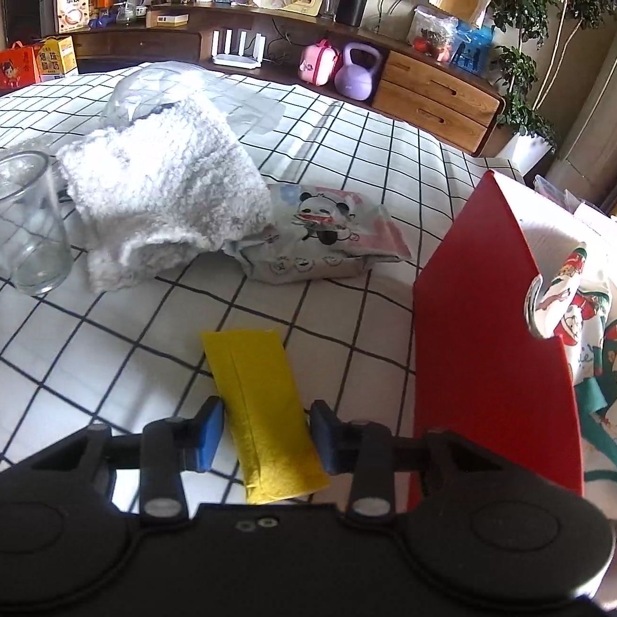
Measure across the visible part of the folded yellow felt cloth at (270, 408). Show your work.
True size: about 3.2 cm
Opposite edges: (227, 421), (300, 401)
Apparent size = sqrt((300 - 227)^2 + (421 - 401)^2) = 76 px
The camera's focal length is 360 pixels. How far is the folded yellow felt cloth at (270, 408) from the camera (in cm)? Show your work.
Depth = focal length * true size / apparent size = 360 * 3.2 / 76 = 15.2 cm
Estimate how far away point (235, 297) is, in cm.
21.4
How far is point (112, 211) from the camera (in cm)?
21.0
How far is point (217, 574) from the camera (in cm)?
4.2
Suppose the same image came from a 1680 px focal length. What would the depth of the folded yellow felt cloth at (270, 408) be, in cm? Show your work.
Depth = focal length * true size / apparent size = 1680 * 3.2 / 76 = 70.7 cm
